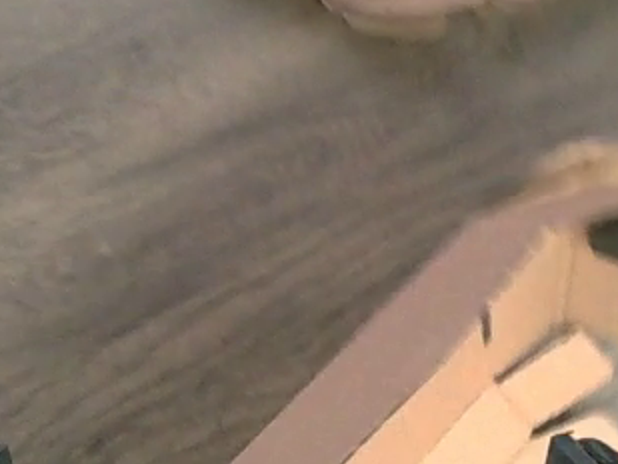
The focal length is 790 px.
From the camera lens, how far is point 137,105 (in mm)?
374

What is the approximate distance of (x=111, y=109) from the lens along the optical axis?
373 millimetres

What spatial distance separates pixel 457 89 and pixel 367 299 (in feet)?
0.376

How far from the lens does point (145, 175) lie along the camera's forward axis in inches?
14.39

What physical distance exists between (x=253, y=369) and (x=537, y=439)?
0.127 m

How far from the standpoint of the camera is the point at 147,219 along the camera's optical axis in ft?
1.183

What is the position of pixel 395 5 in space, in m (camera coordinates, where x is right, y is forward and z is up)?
(0.040, 0.368, 0.107)

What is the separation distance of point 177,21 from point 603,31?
8.51 inches

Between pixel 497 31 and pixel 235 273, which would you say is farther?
pixel 497 31

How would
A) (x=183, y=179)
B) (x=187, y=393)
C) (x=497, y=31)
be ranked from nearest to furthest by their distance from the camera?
1. (x=187, y=393)
2. (x=183, y=179)
3. (x=497, y=31)

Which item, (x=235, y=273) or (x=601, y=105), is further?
(x=601, y=105)

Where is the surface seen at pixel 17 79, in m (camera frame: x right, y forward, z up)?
(-0.143, 0.374, 0.075)

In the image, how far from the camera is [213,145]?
1.219 feet

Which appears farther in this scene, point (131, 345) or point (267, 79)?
point (267, 79)

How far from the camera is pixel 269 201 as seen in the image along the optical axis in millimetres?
366

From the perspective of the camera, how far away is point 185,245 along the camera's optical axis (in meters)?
0.359

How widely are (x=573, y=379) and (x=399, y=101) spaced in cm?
15.1

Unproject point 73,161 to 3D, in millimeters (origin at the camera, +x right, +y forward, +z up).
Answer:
(-112, 365, 34)

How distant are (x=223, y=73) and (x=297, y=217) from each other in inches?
3.20

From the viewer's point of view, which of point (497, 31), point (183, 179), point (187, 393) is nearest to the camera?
point (187, 393)

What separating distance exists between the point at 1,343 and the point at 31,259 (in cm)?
3.9

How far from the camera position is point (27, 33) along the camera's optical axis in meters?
0.380

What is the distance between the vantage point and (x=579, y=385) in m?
0.354
